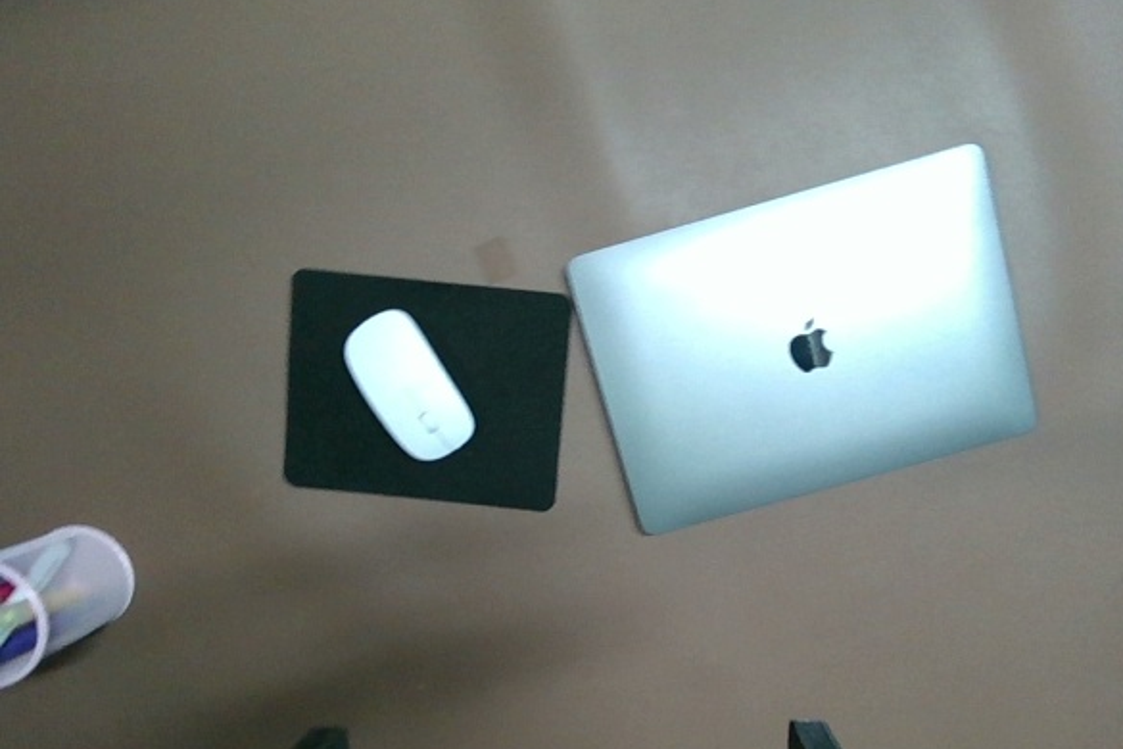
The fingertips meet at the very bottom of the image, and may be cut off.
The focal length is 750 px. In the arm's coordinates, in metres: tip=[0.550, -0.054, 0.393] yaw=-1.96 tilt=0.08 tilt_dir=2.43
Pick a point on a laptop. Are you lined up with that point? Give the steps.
Laptop: pixel (799, 344)
Where the gripper would land: (619, 457)
Gap right in the image ≈ 0.132 m
Gap up in the image ≈ 0.080 m
Image right, in the arm's axes = (cos(yaw), sin(yaw)) = (cos(-1.96), sin(-1.96)) = (-0.379, -0.925)
Image up, in the arm's axes = (-sin(yaw), cos(yaw)) = (0.925, -0.379)
Move = gap right · image right + gap up · image up = 0.132 · (-0.379, -0.925) + 0.080 · (0.925, -0.379) = (0.024, -0.152) m
Goal = tip + move = (0.550, -0.054) + (0.024, -0.152) = (0.574, -0.206) m
Length of the move = √(0.024² + (-0.152)²) = 0.154 m
Lined up (within 0.02 m)? 0.154 ≥ 0.02, so no
